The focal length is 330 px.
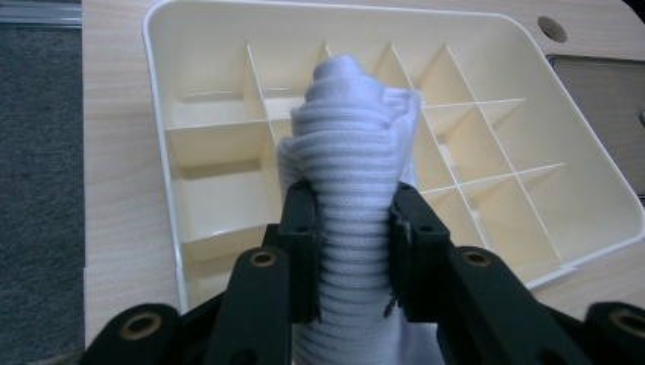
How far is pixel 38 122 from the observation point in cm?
77.2

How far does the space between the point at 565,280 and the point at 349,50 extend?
0.261 meters

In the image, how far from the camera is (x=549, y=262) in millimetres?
227

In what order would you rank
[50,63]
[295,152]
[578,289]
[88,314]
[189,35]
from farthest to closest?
[50,63], [578,289], [189,35], [88,314], [295,152]

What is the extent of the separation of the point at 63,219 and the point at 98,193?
67.0 cm

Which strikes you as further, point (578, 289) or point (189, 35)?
point (578, 289)

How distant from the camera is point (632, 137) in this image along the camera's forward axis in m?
0.385

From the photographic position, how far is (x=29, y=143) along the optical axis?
0.749m

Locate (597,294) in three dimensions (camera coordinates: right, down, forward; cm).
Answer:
(23.4, 9.5, 27.9)

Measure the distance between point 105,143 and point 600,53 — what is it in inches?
23.37

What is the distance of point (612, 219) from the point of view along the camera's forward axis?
0.235 m

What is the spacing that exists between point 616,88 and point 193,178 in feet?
1.695

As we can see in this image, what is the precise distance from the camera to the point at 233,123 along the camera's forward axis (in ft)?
0.646

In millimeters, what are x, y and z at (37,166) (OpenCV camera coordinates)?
(-642, -37, 736)

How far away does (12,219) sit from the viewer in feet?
2.247

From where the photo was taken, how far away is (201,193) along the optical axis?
0.218 metres

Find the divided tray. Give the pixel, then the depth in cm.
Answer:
[578,183], 25.7 cm

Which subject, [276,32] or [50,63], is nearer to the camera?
[276,32]
